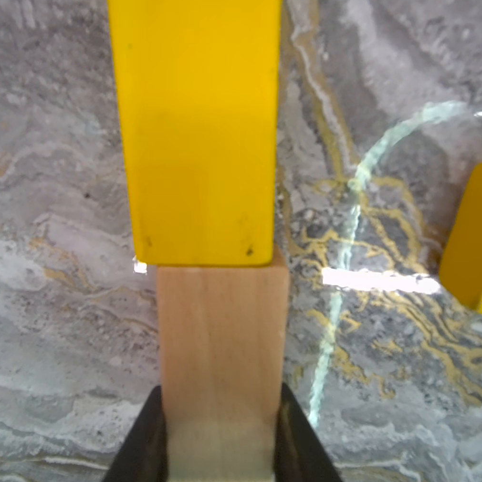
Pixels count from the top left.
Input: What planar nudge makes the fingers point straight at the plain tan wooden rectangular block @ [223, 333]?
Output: Correction is 0 mm to the right and 33 mm up.
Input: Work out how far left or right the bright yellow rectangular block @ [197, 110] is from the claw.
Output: It comes to 4 mm to the left.
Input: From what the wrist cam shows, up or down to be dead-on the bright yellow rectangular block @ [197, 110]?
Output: Head up to aim at the bright yellow rectangular block @ [197, 110].
